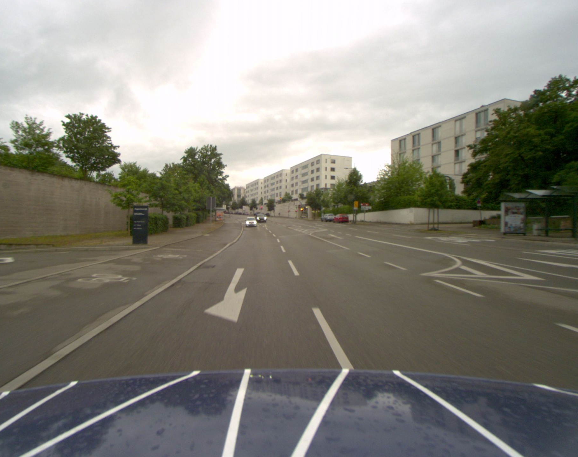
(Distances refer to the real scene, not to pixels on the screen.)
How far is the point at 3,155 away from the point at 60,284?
27.9 meters

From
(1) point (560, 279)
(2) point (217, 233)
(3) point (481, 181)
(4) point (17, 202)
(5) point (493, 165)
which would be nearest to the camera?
(1) point (560, 279)

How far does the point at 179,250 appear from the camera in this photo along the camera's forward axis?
567 inches

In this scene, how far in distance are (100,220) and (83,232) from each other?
209cm

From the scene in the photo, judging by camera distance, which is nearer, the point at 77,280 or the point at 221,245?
the point at 77,280

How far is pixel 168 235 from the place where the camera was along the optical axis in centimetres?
2356

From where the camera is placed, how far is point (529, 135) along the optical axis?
2831cm

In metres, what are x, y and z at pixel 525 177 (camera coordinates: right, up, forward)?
(20.89, 4.59, 29.54)

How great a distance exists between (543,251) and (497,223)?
24106mm

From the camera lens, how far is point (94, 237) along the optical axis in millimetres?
19944

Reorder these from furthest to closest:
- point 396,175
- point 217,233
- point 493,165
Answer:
point 396,175, point 493,165, point 217,233

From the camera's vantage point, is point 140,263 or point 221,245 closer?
point 140,263

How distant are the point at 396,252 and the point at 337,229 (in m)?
20.1

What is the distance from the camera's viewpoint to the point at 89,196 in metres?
22.7

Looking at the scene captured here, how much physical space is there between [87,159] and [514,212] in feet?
110

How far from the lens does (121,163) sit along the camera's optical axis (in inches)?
1045

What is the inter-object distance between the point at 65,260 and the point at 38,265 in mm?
1349

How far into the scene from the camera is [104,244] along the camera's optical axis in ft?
50.7

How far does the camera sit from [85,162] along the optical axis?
77.0 feet

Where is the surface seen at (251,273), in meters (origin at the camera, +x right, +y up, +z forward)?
(-1.28, -1.42, 9.11)

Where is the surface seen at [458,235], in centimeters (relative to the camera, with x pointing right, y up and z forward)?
(1202, -46, 2323)

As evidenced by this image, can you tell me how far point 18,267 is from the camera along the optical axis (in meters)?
8.38

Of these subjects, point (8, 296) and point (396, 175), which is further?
point (396, 175)
